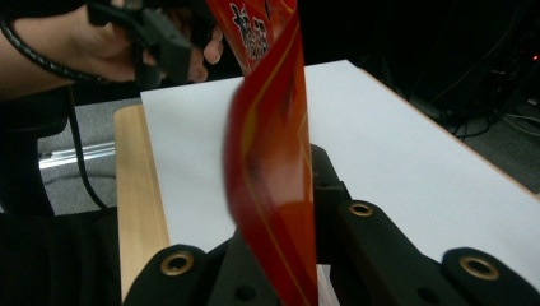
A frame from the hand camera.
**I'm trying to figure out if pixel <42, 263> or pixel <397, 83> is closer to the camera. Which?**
pixel <42, 263>

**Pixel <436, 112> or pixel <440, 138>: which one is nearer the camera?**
pixel <440, 138>

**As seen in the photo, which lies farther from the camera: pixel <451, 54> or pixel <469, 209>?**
pixel <451, 54>

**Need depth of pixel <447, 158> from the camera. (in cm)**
~46.0 cm

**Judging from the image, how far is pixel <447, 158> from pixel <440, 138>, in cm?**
~5.4 cm

